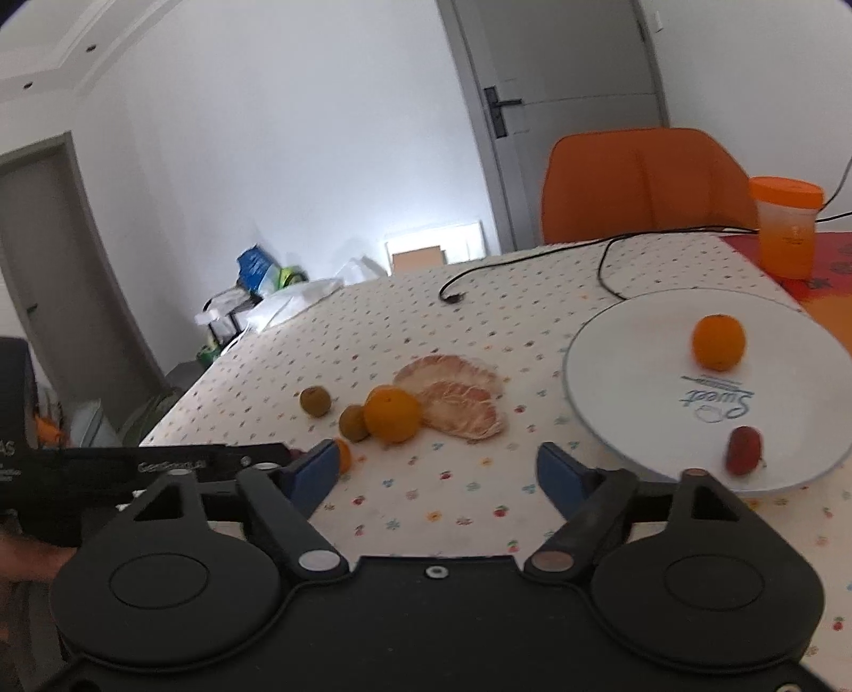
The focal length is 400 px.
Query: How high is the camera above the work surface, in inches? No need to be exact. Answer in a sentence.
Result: It's 7 inches up.
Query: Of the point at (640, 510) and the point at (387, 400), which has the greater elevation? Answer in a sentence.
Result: It's the point at (640, 510).
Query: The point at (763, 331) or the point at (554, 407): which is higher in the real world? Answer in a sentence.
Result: It's the point at (763, 331).
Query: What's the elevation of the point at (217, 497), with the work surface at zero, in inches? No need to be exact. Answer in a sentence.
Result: Its height is 5 inches.
